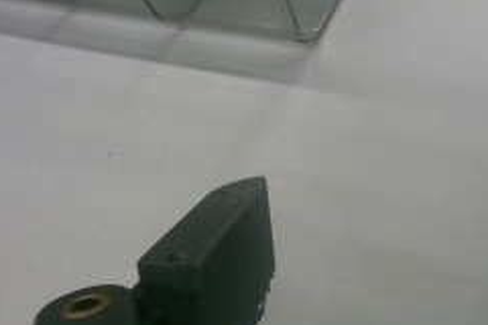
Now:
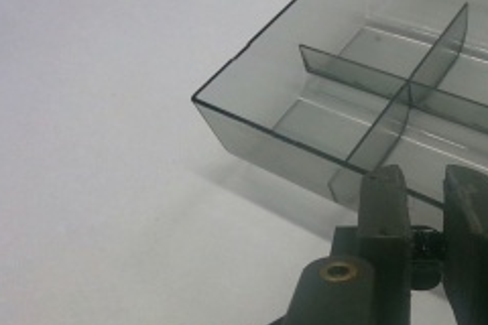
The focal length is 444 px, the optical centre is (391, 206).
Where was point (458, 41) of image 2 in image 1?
out of view
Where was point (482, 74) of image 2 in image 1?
out of view
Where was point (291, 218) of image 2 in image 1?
[14, 33]
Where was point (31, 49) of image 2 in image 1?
out of view
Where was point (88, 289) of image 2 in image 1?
out of view
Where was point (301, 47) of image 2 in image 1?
out of view
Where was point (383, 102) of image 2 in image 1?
out of view
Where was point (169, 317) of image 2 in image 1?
out of view
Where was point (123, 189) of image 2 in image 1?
out of view
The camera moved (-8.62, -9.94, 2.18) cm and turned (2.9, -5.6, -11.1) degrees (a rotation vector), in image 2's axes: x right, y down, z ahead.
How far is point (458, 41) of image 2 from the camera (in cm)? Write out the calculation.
In image 1: out of view, so can't triangulate
Estimated depth ≈ 22.1 cm
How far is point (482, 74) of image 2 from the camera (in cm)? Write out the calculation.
In image 1: out of view, so can't triangulate
Estimated depth ≈ 22.1 cm
